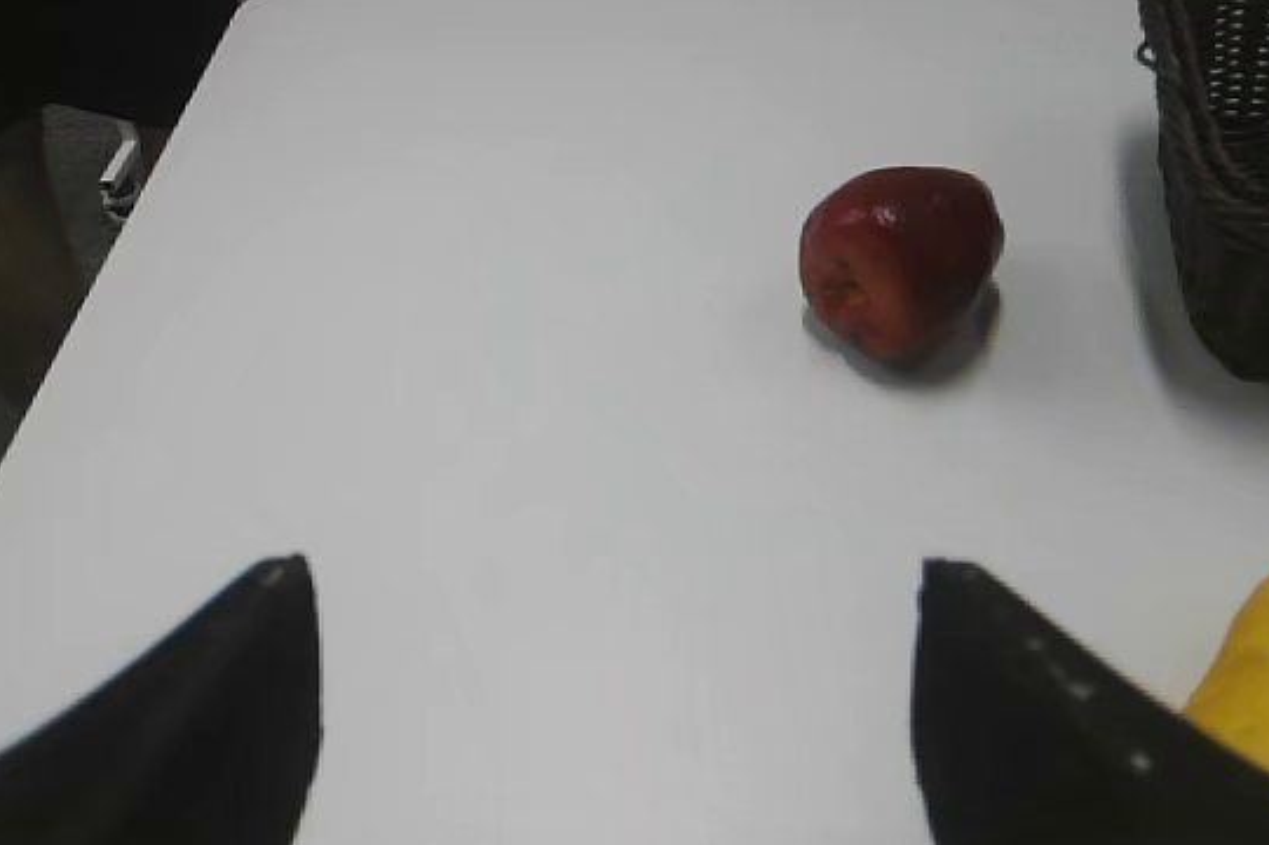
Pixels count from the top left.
Quick one: is the red fruit at 901,249 under 40 mm wide?
No
Depth estimate for the red fruit at 901,249, please. Reply in plain English.
Somewhere near 421 mm.
